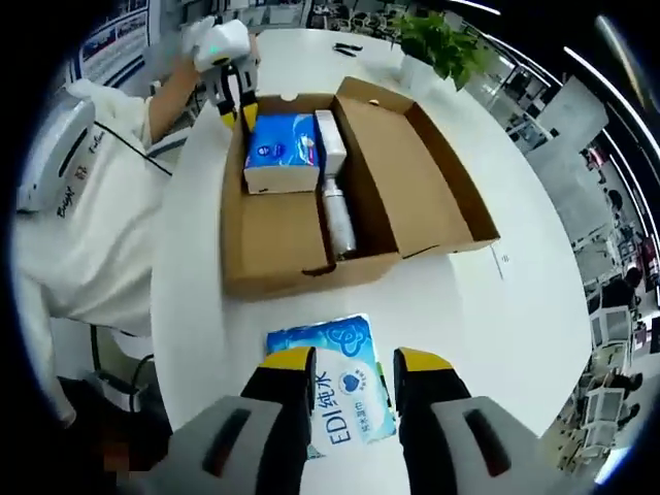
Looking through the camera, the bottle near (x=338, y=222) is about 26.0 centimeters away.
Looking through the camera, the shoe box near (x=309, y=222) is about 28.5 centimeters away.
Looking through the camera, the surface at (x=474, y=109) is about 74.4 centimeters away.
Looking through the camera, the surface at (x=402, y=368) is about 8.2 centimeters away.
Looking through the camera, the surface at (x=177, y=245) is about 23.3 centimeters away.
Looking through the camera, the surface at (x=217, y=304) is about 22.2 centimeters away.
